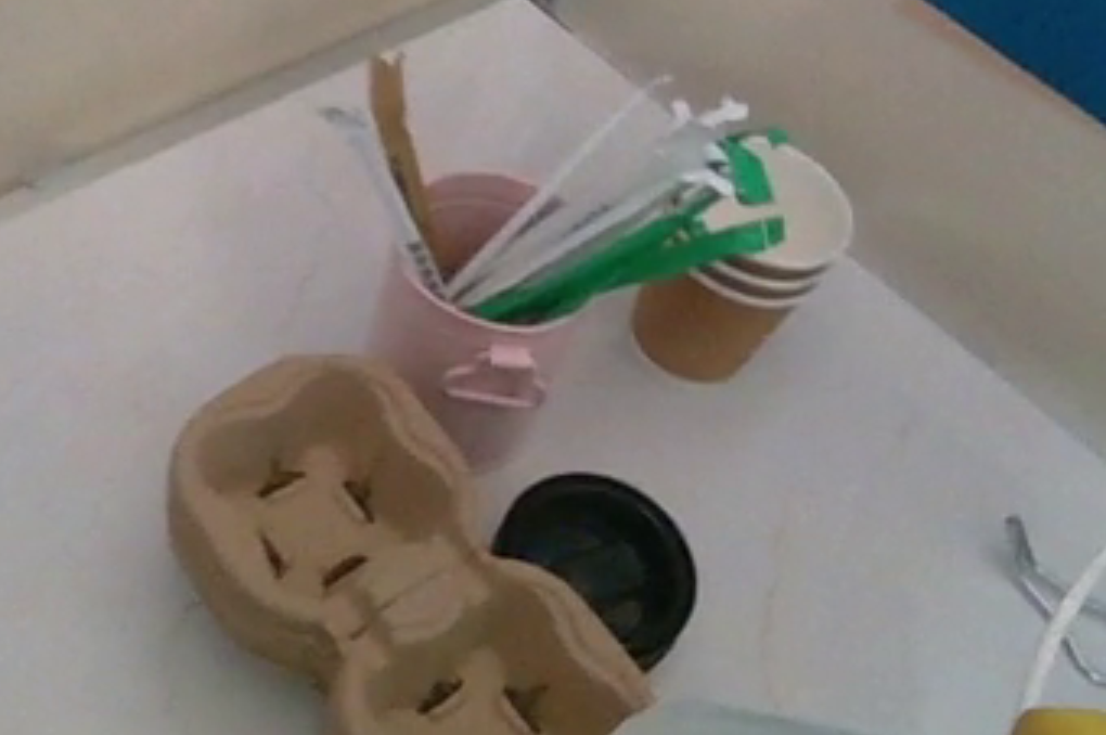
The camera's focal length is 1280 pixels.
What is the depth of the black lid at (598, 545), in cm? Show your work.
Physical size ~ 8.6 cm
Edge pixels: (528, 490), (687, 615)
Size in the image = sqrt((687 - 528)**2 + (615 - 490)**2) = 202 px
Depth = focal length * physical size / size in the image = 1280 * 8.6 / 202 = 54.5 cm
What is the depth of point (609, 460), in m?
0.638
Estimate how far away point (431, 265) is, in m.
0.546
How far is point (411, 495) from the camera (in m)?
0.521
